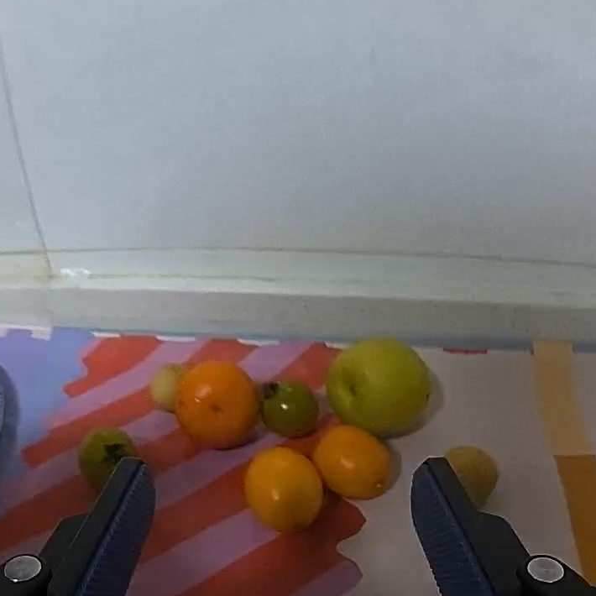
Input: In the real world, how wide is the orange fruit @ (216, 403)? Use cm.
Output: 4.0 cm
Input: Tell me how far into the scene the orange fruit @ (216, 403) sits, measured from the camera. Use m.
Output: 0.234 m
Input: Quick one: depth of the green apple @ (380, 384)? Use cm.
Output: 22.8 cm
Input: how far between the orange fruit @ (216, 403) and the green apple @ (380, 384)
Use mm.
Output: 75 mm
